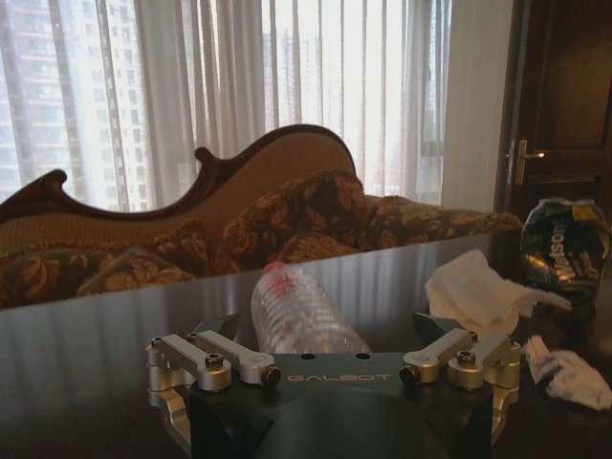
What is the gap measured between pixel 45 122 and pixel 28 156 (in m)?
0.181

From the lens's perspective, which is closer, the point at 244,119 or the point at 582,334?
the point at 582,334

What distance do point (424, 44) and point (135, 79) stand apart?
2090mm

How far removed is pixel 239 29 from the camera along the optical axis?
219.8 centimetres

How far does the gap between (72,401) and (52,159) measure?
6.616 ft

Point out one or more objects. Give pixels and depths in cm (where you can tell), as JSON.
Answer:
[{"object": "tissue", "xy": [473, 291], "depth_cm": 34.1}, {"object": "bottle", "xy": [300, 318]}]

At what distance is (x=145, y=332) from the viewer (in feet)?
1.086

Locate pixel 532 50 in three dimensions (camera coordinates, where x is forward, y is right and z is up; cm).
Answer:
(189.9, 114.6, 94.0)

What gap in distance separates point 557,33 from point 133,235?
89.26 inches

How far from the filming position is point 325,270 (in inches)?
19.81

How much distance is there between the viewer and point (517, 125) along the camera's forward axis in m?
1.972

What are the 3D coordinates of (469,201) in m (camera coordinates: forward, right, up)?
(2.321, 1.007, 0.207)

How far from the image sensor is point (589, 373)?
0.238 metres

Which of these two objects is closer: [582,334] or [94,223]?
[582,334]

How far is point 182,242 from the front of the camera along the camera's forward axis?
1.435m

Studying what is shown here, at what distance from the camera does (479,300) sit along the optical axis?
0.337m

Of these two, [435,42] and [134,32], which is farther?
[435,42]

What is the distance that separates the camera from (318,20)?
241.5 cm
